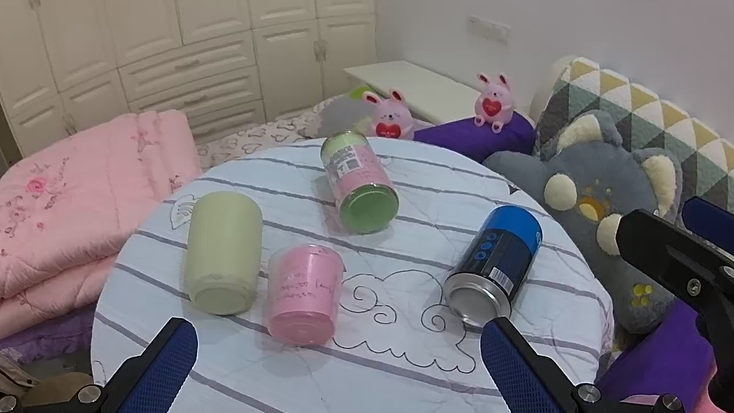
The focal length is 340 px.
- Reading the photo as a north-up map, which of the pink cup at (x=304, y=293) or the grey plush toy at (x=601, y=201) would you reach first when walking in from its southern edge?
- the pink cup
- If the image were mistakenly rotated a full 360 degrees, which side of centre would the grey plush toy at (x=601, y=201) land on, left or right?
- right
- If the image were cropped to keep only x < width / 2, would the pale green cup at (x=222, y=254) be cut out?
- no
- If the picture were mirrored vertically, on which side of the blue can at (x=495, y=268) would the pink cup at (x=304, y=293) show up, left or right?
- left
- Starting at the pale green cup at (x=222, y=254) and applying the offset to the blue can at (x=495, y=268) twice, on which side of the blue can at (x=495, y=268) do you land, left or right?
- right
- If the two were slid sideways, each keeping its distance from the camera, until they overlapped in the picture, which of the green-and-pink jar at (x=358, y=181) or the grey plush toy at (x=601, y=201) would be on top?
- the green-and-pink jar
